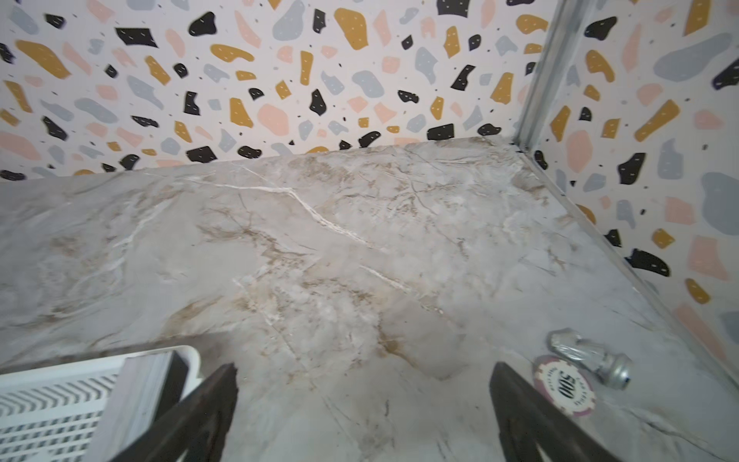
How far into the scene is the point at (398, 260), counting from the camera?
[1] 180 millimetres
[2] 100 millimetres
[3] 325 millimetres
[3] 325 millimetres
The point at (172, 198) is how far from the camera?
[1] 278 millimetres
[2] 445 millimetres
[2] 445 millimetres
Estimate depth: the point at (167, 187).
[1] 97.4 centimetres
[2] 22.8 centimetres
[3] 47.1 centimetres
[3] 47.1 centimetres
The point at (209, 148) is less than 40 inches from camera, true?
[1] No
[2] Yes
[2] Yes
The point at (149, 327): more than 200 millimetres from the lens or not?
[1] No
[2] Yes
[2] Yes
